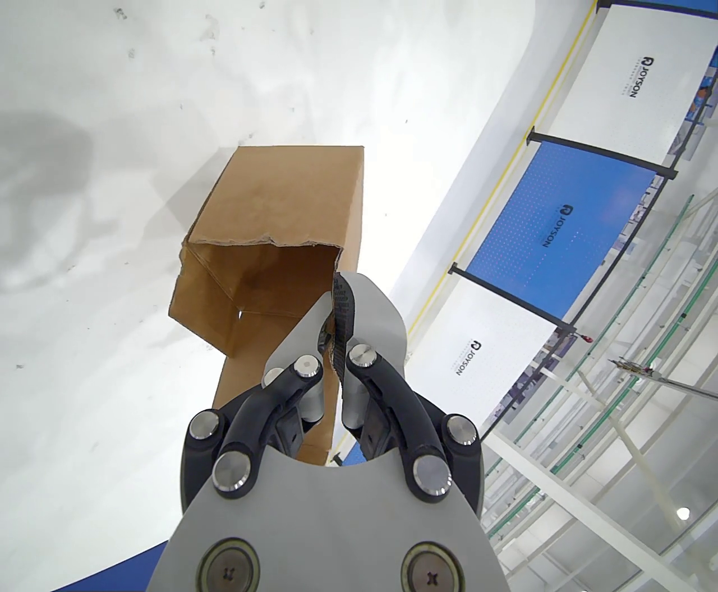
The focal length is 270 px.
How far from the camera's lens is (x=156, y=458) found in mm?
307

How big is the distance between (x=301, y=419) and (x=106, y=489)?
13.70 inches

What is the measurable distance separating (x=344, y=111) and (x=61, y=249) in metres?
0.24

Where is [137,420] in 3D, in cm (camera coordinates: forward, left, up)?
(26.2, 19.9, -12.6)

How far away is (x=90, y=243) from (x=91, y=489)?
0.27 meters

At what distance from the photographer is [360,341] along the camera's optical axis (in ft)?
0.31

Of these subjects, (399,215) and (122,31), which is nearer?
(122,31)

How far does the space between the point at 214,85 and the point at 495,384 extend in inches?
119.72

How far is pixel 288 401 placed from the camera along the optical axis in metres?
0.08

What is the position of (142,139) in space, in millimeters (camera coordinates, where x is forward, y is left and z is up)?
(161, 122, 94)

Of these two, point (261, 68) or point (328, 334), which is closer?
point (328, 334)

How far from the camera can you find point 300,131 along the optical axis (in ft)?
0.74

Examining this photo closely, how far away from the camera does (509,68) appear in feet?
1.29

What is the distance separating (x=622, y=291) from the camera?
10.322ft

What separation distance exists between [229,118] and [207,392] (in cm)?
27.8

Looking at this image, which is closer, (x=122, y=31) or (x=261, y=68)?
(x=122, y=31)

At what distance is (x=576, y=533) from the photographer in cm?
363.9

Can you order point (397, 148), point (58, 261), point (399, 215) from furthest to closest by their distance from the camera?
1. point (399, 215)
2. point (397, 148)
3. point (58, 261)

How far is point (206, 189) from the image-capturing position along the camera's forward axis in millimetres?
202

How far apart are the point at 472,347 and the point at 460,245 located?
1.05m

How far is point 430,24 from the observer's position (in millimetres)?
256

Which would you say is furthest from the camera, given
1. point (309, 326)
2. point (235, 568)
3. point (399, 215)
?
point (399, 215)

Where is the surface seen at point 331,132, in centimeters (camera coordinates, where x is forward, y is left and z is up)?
(24.7, 0.9, 14.9)
